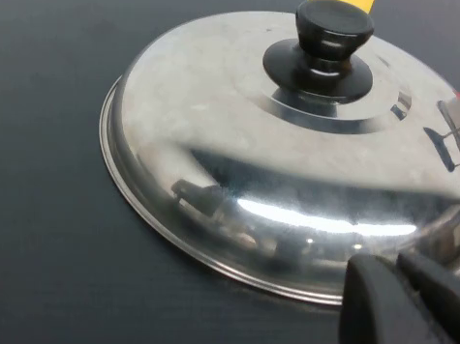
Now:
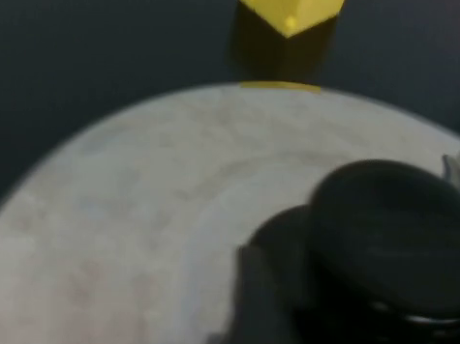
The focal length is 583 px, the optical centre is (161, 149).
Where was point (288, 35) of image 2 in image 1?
hidden
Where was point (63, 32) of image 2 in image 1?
[190, 0]
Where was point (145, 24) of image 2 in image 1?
[241, 3]
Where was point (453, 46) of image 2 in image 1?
[444, 44]
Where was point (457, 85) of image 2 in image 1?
[439, 61]
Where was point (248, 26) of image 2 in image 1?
hidden
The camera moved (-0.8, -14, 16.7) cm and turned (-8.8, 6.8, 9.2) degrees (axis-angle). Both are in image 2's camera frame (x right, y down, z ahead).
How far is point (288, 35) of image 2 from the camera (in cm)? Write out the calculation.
Same point in image 1: hidden, so can't triangulate
Estimated depth ≈ 32.0 cm
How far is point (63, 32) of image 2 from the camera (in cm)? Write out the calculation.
Same point in image 1: (190, 0)
Lens distortion: small
Without the rotation = (190, 0) rotated by (8.8, -6.8, -9.2) degrees = (87, -98)
Disparity in y = -98 − 32 = -130 px
Pixels from centre = -98 − 149 = -247 px
Depth = (focal length × move down − pixels from centre × move ahead) / disparity = (583 × (-14) − (-247) × 16.7) / (-130) = (-8162 − (-4124.9)) / (-130) = -4037.1 / (-130) = 31.1 cm
